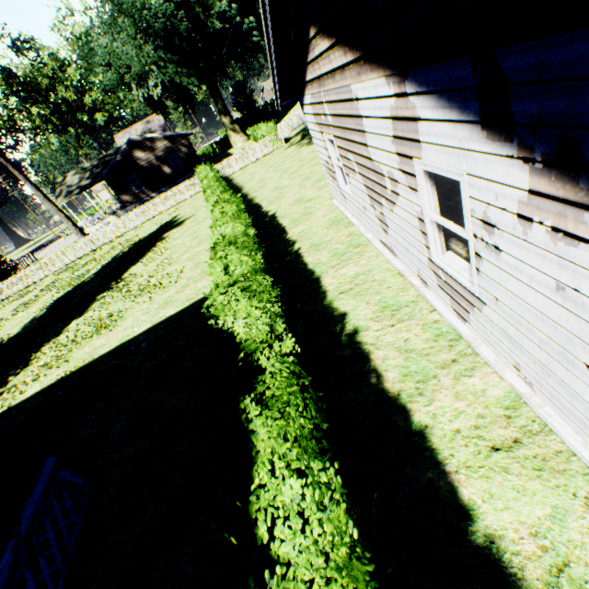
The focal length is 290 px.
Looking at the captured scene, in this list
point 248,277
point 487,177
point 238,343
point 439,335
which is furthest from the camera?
point 248,277

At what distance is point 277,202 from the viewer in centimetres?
1428

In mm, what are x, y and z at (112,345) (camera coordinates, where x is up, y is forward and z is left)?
(-1671, 9633, 5945)

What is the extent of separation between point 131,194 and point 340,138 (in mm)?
34028

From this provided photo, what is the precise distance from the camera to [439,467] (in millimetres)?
3410

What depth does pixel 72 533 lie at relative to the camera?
4.60 meters

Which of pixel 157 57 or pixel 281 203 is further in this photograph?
pixel 157 57

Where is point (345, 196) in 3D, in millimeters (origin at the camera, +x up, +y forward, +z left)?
(2907, 8734, -1515)

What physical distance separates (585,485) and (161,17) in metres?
36.4

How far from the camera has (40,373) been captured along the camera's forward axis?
1029 centimetres

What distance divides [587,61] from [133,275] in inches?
653

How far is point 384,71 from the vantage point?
11.3ft

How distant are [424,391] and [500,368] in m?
0.98

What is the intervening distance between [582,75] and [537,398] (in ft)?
10.5

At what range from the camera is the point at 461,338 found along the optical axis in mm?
4562

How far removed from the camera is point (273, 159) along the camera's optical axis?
2419 centimetres

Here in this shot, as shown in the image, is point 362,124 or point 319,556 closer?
point 319,556

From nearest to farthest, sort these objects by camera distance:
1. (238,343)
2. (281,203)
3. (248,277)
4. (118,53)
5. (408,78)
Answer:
1. (408,78)
2. (238,343)
3. (248,277)
4. (281,203)
5. (118,53)

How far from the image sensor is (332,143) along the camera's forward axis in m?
8.05

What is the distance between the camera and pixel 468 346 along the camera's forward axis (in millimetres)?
4406

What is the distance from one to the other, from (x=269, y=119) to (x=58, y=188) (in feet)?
128

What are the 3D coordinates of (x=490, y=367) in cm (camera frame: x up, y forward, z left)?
(-100, 404, -268)

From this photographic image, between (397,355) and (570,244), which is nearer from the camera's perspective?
(570,244)
